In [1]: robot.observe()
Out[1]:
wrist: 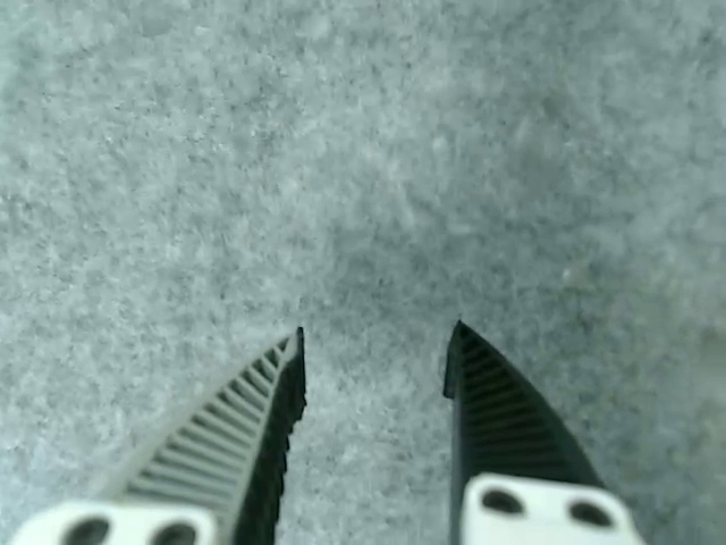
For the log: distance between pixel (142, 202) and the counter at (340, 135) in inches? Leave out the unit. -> 2.3
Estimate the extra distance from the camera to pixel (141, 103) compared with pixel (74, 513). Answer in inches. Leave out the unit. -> 2.7
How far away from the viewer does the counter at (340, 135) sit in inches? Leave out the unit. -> 5.4
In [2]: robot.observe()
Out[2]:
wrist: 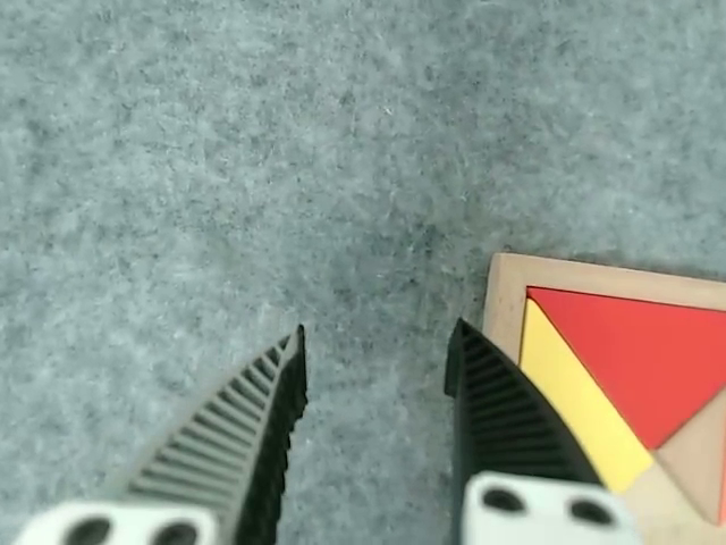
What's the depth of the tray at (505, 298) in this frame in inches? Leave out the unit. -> 6.3
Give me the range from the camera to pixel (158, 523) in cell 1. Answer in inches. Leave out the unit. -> 2.7
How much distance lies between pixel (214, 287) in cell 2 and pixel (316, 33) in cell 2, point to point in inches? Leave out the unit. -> 3.3
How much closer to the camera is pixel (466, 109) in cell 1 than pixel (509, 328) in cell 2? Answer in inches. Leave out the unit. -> 0.9
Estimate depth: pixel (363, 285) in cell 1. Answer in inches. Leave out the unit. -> 5.5
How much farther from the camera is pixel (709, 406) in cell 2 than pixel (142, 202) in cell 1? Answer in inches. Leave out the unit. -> 0.9
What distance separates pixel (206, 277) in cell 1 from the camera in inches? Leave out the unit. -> 5.6
